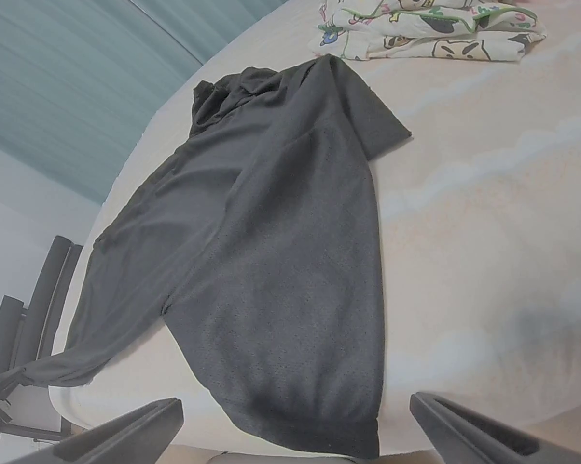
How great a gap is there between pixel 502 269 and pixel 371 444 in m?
0.09

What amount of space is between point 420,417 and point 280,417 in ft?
0.21

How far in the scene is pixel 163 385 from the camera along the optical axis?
0.507 ft

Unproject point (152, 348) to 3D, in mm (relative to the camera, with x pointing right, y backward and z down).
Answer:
(-120, -182, 96)

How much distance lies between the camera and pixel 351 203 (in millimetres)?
130

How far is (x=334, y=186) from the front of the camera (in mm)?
142

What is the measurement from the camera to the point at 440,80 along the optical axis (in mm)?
158

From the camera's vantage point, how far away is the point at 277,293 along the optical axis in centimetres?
13.2

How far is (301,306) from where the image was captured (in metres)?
0.12

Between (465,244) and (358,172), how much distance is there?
68 mm

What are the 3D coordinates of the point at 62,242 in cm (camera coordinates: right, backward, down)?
(-190.7, -165.3, 0.8)

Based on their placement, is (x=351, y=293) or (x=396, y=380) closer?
(x=396, y=380)

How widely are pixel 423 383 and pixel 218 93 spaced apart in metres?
0.44

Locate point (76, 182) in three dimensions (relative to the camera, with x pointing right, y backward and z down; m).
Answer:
(-1.938, -1.871, -0.529)

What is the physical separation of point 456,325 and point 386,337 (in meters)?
0.03

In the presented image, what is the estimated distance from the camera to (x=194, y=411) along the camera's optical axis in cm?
13.1

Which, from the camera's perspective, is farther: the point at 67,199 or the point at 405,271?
the point at 67,199

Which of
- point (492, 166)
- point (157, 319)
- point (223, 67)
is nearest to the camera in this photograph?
point (492, 166)

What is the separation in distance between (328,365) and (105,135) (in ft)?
7.56

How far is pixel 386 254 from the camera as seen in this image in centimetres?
11.5

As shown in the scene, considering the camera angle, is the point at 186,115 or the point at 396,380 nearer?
the point at 396,380

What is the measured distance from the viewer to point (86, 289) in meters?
0.39

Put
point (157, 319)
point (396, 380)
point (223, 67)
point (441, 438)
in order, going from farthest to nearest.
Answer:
point (223, 67), point (157, 319), point (396, 380), point (441, 438)
